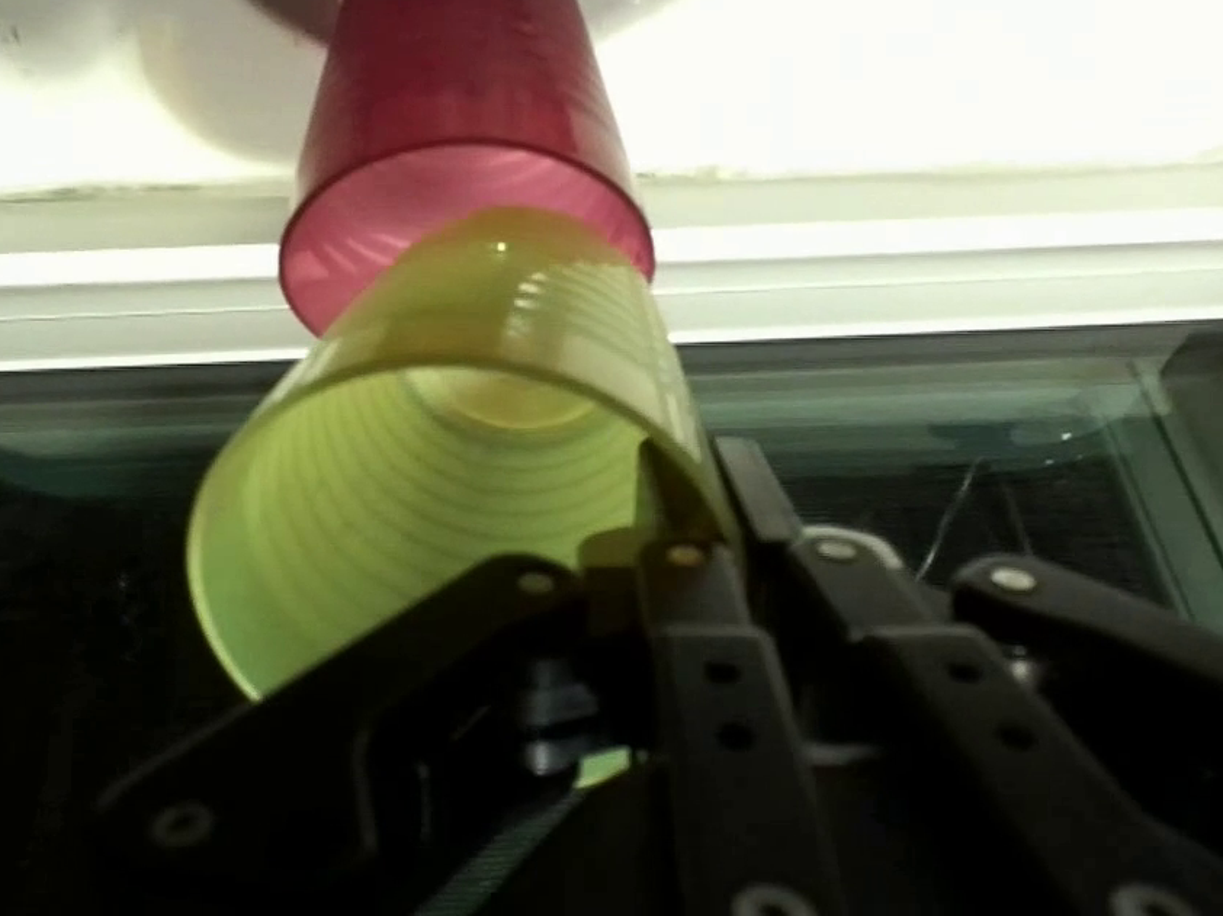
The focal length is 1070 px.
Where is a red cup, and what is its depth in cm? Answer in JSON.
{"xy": [462, 119], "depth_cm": 19.3}
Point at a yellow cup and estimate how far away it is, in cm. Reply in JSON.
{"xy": [442, 442], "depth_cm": 20.8}
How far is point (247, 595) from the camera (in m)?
0.16
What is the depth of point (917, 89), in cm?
29.1
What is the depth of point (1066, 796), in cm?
7.9
